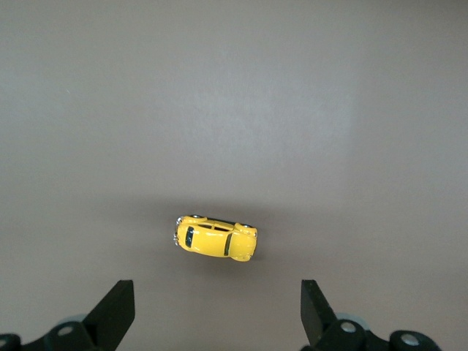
Going 3 in along the direction the fingers point: short of the car at [210, 237] still?
=> Yep
gripper has to go left to reach the car at [210, 237]?
=> Yep
